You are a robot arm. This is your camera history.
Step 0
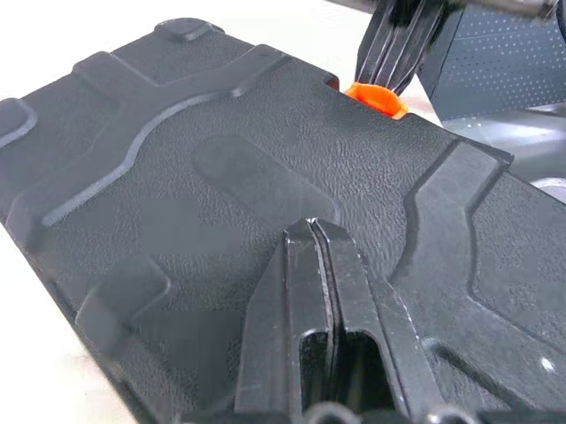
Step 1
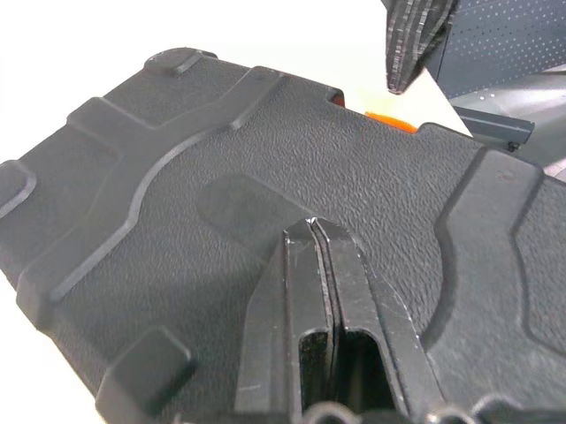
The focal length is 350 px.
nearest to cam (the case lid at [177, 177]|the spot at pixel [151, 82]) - The case lid at [177, 177]
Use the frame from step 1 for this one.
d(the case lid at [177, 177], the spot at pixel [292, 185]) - 5 centimeters
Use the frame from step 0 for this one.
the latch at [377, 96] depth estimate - 17 centimeters
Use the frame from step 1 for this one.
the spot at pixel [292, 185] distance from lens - 13 centimeters
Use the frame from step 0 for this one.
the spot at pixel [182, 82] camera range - 18 centimeters
